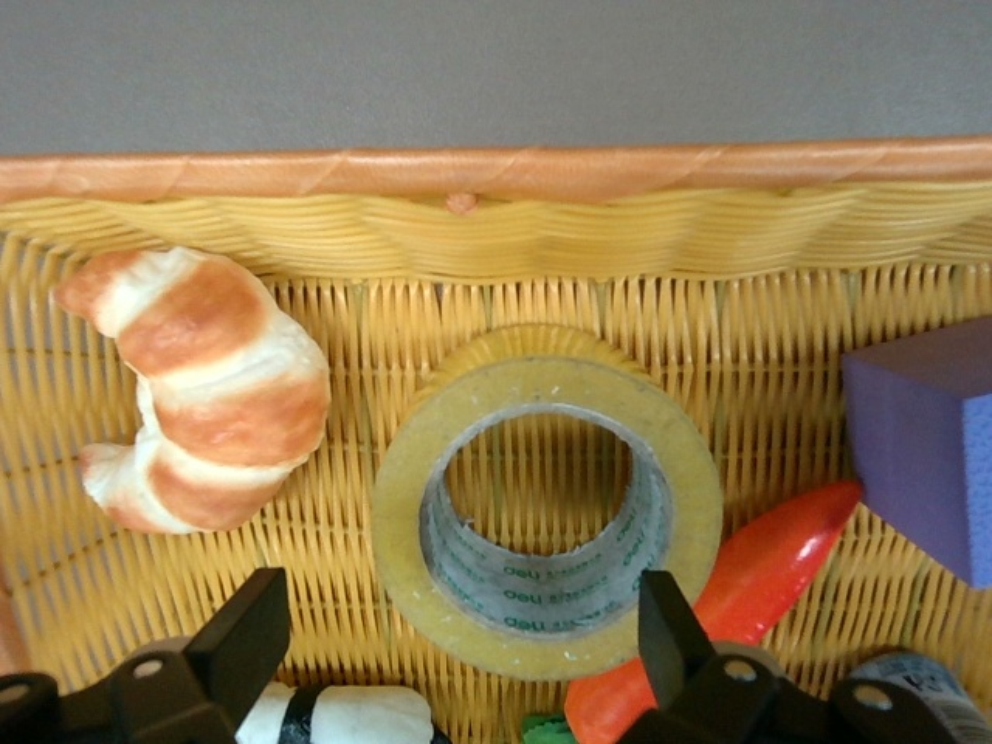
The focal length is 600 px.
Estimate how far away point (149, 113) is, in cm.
20.7
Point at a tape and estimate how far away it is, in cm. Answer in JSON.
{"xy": [546, 502], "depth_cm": 24.1}
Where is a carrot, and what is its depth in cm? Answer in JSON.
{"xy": [743, 597], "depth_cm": 21.6}
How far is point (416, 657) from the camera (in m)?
0.26
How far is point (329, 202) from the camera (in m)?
0.16
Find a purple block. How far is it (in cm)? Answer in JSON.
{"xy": [929, 450], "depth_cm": 17.9}
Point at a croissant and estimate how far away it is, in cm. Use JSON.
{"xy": [202, 388], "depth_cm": 17.8}
